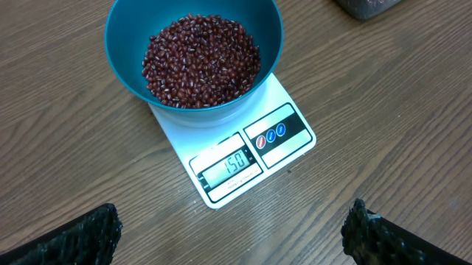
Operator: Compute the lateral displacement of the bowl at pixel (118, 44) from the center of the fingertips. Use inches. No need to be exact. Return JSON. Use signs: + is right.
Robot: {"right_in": -5}
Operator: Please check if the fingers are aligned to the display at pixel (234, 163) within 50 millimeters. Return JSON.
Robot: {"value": false}
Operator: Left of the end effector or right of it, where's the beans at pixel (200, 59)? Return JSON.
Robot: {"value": "left"}
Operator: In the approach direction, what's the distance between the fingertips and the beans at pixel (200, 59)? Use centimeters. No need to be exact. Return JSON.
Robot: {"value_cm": 21}
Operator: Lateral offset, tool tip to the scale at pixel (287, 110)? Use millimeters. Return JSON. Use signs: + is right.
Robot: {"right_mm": 62}
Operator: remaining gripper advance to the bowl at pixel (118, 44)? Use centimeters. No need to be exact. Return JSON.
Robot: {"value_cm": 18}
